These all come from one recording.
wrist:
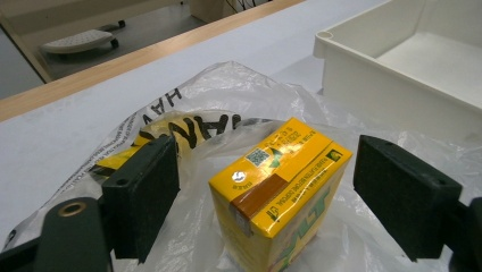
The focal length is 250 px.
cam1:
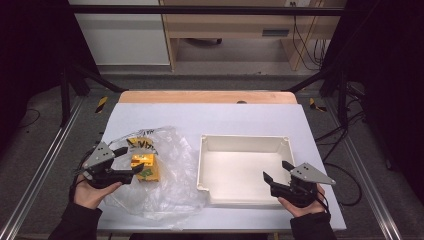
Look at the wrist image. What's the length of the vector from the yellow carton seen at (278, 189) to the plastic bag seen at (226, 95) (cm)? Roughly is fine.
12 centimeters.

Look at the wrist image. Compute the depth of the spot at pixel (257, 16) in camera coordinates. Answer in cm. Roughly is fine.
54 centimeters.

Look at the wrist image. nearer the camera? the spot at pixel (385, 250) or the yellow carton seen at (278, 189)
The yellow carton seen at (278, 189).

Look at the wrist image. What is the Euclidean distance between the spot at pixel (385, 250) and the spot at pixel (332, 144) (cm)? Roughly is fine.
12 centimeters.

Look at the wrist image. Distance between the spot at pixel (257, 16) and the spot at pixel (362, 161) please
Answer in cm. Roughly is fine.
53 centimeters.

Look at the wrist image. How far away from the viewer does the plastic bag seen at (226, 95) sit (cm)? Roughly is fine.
21 centimeters.

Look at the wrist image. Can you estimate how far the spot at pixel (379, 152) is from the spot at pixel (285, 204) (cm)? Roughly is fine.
4 centimeters.

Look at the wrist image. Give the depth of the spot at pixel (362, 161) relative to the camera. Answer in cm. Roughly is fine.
9 centimeters.

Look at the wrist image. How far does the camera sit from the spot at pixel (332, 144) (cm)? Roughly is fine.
13 centimeters.

